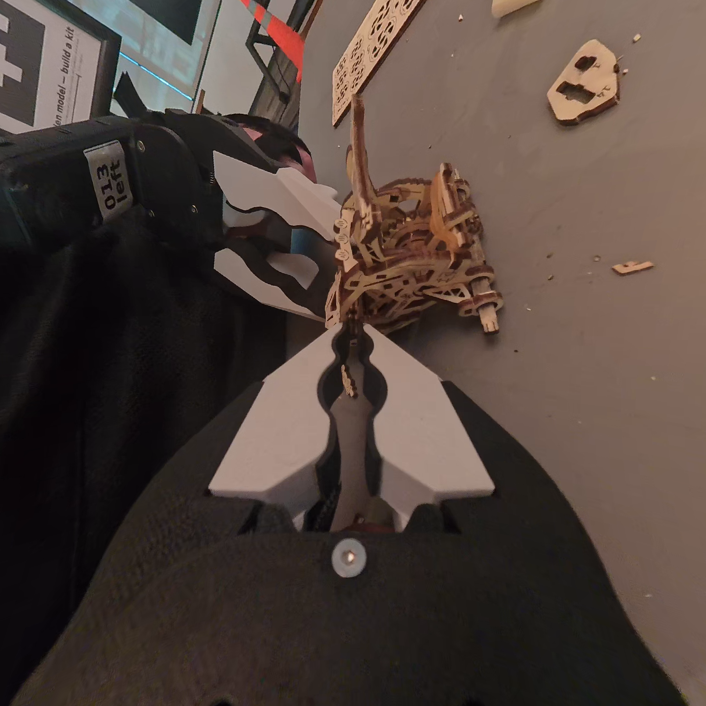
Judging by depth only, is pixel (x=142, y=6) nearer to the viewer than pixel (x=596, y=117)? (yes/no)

no

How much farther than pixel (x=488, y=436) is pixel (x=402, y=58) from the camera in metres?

The camera's distance to pixel (x=402, y=58) is greater than its distance to pixel (x=488, y=436) by 0.152 m.

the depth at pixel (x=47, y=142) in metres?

From the lens, pixel (x=47, y=142) is about 0.139 m away.

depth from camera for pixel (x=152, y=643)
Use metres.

From the viewpoint of this photo, pixel (x=152, y=643) is 0.041 m away.

